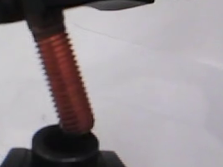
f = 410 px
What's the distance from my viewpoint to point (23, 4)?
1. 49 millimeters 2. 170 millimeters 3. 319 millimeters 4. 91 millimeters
4. 91 millimeters
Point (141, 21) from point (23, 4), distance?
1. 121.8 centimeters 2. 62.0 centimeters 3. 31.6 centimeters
2. 62.0 centimeters
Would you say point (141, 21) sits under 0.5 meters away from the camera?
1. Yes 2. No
2. No
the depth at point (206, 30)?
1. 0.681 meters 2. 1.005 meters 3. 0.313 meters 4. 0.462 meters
1. 0.681 meters
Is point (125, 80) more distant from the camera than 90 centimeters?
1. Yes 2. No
2. No
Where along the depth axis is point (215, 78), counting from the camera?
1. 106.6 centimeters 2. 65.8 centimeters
2. 65.8 centimeters
